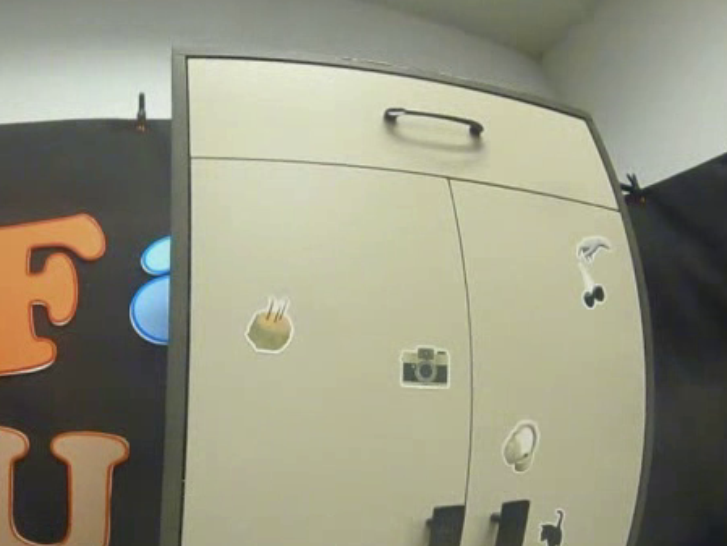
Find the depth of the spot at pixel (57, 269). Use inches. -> 30.0
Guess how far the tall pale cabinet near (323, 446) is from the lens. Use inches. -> 16.4
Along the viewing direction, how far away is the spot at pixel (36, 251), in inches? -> 30.0
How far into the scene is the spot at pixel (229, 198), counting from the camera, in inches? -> 18.3
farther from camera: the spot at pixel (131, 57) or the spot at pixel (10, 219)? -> spot at pixel (131, 57)
